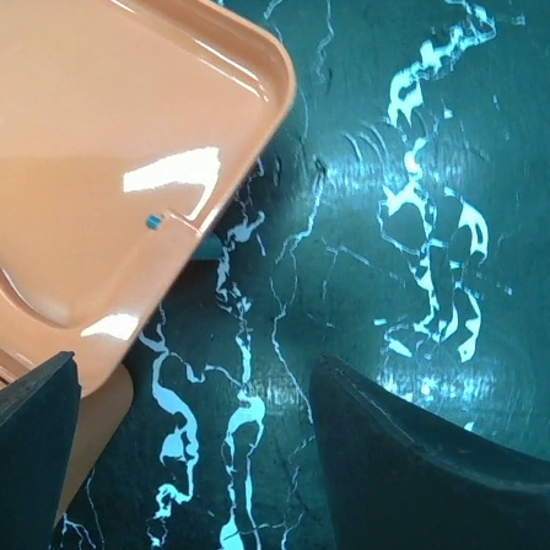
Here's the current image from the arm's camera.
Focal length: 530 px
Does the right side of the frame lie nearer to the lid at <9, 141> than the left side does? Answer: no
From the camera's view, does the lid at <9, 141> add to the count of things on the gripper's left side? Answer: yes
